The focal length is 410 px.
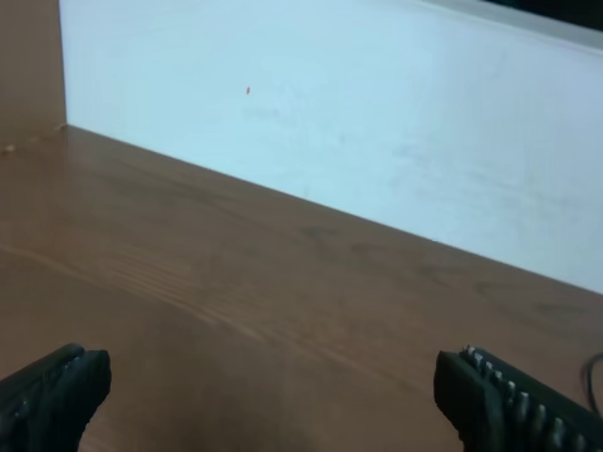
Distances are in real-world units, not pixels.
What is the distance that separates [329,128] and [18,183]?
1.642ft

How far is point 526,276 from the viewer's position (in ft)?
2.43

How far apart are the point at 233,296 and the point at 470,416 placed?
44.8 cm

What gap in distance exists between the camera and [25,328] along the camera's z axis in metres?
0.40

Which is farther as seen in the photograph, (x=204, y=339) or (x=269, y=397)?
(x=204, y=339)

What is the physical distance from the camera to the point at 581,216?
70.1cm

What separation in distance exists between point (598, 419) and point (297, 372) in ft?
1.35

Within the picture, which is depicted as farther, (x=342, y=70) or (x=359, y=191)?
(x=359, y=191)

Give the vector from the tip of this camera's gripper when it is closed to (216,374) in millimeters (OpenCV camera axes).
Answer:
(-82, 121, 325)

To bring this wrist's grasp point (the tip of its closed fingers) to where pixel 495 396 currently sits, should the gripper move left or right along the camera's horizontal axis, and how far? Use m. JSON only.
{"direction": "right", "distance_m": 0.044}

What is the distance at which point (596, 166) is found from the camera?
0.66 meters

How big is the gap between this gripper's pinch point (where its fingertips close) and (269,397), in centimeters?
35.2

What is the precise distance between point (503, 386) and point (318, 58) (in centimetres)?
63.8

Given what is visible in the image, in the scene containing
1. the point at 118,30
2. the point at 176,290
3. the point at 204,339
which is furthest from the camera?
the point at 118,30

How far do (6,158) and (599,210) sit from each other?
38.26 inches

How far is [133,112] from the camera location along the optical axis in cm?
74.2

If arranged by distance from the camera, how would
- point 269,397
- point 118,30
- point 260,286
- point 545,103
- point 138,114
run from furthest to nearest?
point 138,114 > point 118,30 > point 545,103 > point 260,286 > point 269,397

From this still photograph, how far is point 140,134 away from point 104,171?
0.12 m

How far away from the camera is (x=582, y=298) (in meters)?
0.73

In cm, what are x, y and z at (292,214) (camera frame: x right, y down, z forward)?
(-1.8, -2.1, 71.5)

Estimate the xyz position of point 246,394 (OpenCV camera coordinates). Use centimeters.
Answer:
(-5.6, 17.2, 41.1)

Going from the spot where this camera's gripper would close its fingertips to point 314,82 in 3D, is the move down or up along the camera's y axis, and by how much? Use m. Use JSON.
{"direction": "up", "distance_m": 0.267}

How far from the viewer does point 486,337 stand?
58.2 cm

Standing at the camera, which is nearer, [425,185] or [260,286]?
[260,286]

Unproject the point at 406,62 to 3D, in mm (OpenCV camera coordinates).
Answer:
(157, -248, 626)

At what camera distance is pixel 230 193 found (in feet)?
2.36

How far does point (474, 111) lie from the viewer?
0.65 meters
